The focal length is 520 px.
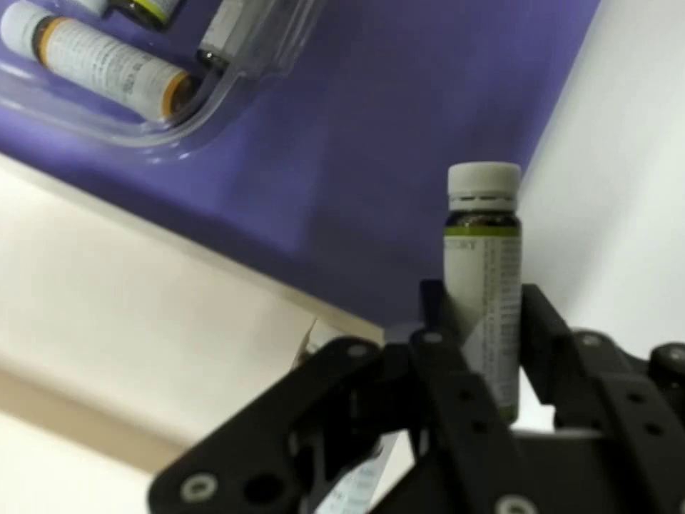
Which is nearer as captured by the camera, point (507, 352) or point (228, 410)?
point (507, 352)

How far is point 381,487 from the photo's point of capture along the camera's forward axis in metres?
0.215

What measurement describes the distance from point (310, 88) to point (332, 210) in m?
0.055

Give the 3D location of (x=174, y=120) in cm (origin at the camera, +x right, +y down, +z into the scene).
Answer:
(-6.7, -5.5, 21.9)

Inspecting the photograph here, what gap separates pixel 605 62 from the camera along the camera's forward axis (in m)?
0.227

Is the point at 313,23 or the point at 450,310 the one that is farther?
the point at 313,23

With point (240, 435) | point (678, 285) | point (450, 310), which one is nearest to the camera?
point (240, 435)

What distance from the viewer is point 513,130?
0.749 feet

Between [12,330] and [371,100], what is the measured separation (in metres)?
0.185

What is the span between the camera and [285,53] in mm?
228

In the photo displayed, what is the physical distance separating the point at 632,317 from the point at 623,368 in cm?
13.2

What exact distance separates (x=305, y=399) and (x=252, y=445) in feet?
0.049

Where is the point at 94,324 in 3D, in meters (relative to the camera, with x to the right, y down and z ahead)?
(-0.107, 0.029, 0.238)

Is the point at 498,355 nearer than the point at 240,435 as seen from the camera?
No

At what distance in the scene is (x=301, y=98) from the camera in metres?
0.234

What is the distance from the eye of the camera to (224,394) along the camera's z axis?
0.234m

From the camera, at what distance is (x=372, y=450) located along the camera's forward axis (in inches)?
4.87

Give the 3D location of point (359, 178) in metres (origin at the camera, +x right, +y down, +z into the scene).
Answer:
(0.008, -0.035, 0.232)

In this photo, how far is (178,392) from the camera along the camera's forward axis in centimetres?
23.5

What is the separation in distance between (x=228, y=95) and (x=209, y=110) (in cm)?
1.1

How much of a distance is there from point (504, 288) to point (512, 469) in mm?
81

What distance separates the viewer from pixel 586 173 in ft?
0.743

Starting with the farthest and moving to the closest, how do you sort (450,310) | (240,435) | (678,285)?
1. (678,285)
2. (450,310)
3. (240,435)
